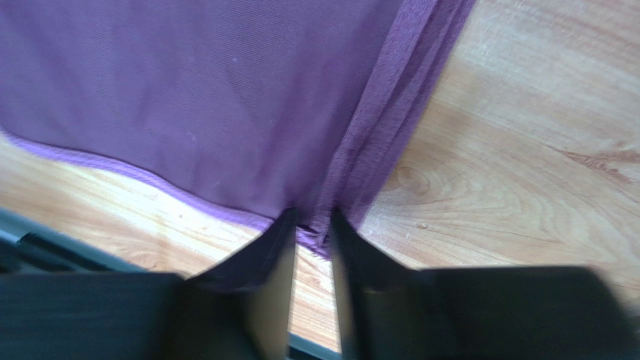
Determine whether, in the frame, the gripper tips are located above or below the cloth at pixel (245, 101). below
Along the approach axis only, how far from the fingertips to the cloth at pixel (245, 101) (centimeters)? ~2.4 centimeters
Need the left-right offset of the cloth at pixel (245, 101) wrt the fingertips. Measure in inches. 1.1 inches left
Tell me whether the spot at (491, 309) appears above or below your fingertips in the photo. below
